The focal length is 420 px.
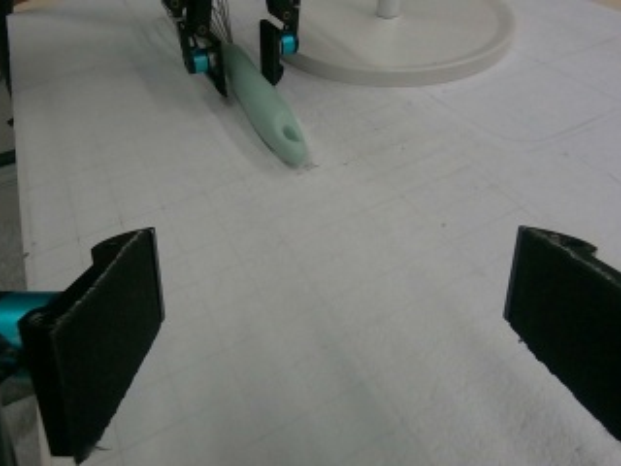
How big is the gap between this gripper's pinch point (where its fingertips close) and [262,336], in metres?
0.079

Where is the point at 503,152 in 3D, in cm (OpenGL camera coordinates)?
(11.5, 4.8, -25.6)

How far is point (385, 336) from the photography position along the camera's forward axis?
0.177m

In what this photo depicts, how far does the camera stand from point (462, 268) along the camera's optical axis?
19.9cm

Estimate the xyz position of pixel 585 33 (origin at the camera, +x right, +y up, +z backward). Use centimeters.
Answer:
(22.7, 16.5, -35.9)

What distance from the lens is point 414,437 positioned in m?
0.150

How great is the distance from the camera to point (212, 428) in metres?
0.152

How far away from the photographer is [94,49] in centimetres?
37.4

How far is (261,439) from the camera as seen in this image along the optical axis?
0.150 m

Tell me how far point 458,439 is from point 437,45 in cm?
28.8

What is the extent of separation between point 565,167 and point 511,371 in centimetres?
13.7

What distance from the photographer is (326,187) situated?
0.787 ft

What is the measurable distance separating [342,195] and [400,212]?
0.109ft

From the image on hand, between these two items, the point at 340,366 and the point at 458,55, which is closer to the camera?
the point at 340,366

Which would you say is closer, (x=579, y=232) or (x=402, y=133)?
(x=579, y=232)

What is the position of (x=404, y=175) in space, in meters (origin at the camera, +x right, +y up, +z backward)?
(0.054, 0.033, -0.245)

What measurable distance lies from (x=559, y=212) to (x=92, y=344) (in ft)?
0.743

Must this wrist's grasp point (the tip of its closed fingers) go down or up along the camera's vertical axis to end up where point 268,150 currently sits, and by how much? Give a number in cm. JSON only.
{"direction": "up", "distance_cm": 5.8}

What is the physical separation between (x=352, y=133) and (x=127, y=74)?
0.660 ft

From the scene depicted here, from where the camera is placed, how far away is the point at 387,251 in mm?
208

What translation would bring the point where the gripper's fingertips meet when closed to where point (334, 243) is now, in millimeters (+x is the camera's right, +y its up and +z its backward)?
(9, 1, -99)

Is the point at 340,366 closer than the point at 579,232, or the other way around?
the point at 340,366

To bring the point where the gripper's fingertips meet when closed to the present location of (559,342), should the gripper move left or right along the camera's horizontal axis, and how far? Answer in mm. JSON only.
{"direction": "right", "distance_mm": 46}

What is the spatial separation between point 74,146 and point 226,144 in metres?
0.104

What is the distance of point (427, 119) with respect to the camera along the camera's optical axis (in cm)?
28.2

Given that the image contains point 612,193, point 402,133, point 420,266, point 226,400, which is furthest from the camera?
point 402,133

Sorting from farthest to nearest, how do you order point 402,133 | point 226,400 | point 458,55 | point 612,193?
point 458,55
point 402,133
point 612,193
point 226,400
